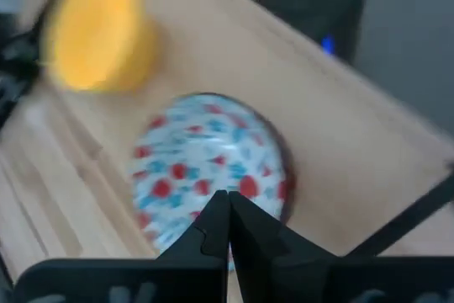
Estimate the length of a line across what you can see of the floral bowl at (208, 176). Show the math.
Actual size ~ 13.4 cm
Edges: (134, 183), (287, 147)
Apparent size = sqrt((287 - 134)**2 + (183 - 147)**2) = 157 px
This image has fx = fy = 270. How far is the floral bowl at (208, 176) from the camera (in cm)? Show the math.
Depth = focal length * actual size / apparent size = 270 * 13.4 / 157 = 23.0 cm
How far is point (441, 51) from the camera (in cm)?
94.4
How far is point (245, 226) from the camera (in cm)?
7.6
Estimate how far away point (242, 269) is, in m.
0.08
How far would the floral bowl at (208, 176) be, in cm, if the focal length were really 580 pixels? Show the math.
Depth = focal length * actual size / apparent size = 580 * 13.4 / 157 = 49.5 cm
